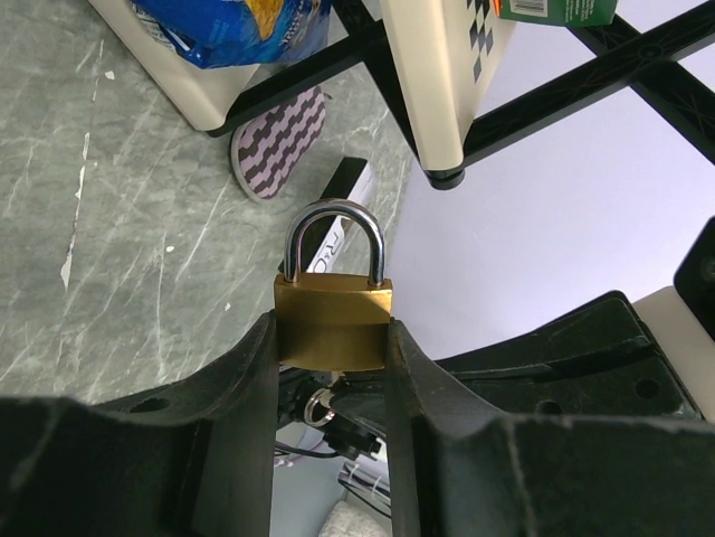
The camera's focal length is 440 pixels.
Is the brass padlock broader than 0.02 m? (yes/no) Yes
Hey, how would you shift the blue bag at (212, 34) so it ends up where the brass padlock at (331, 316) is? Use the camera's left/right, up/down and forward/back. Right 0.071 m; down 0.145 m; back 0.103 m
